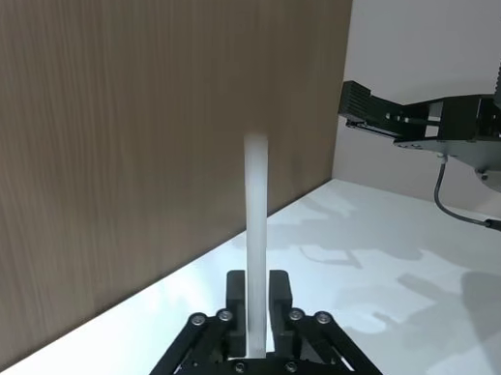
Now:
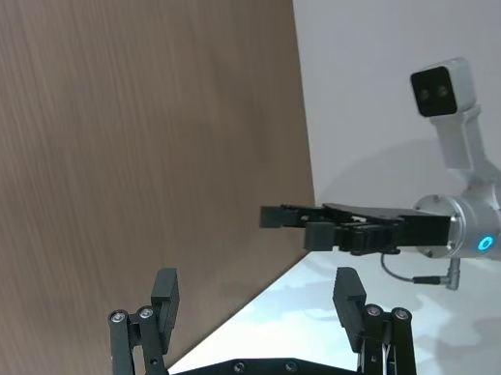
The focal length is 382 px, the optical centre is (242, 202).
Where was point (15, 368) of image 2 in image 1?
[14, 233]
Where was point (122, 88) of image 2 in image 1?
out of view
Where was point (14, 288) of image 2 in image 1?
[22, 135]
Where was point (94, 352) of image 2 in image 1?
[101, 235]
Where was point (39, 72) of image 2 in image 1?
out of view
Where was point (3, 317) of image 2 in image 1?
[6, 167]
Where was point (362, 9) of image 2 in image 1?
out of view
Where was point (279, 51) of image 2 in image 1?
out of view
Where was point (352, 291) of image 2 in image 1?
on the gripper
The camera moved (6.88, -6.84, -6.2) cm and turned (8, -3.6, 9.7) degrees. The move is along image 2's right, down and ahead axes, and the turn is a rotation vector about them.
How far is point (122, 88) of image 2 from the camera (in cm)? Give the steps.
Same point in image 1: out of view, so can't triangulate
Depth ≈ 46.6 cm
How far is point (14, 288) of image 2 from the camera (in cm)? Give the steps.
Same point in image 1: (22, 135)
Lens distortion: small
Corrected for the turn = (22, 135) rotated by (-8, 3.6, -9.7) degrees = (51, 224)
Disparity in y = 224 − 288 = -64 px
Pixels from centre = 224 − 202 = 22 px
Depth = (focal length × move down − pixels from centre × move ahead) / disparity = (382 × (-6.84) − 22 × (-6.2)) / (-64) = (-2612.88 − (-136.4)) / (-64) = -2476.48 / (-64) = 38.7 cm
